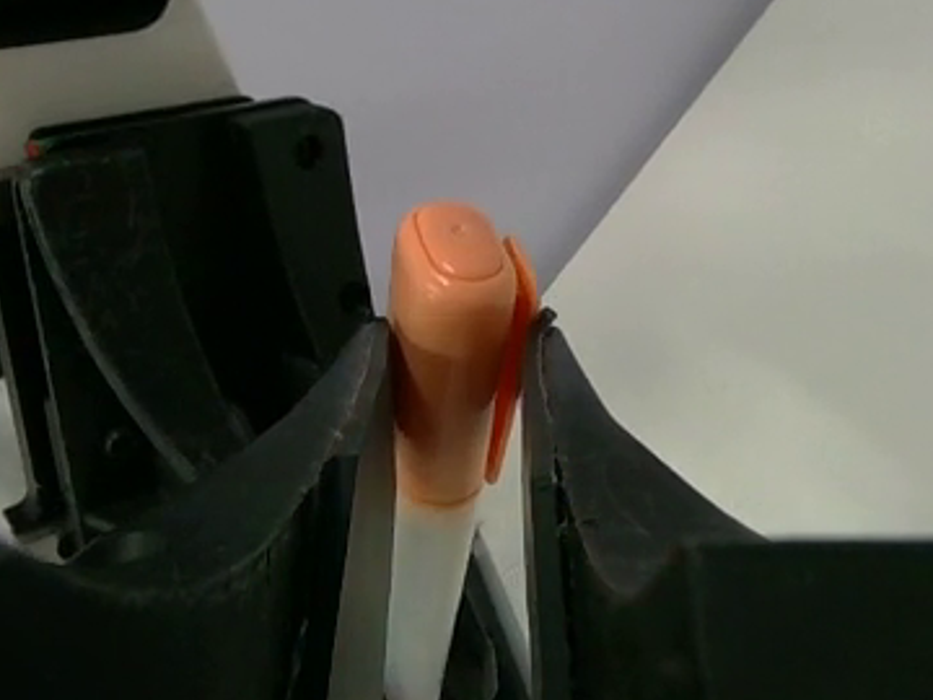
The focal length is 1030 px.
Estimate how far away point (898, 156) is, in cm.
48.5
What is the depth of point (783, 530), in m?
0.404
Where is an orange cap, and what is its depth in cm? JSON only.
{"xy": [457, 289], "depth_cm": 13.1}
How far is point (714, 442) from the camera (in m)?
0.471
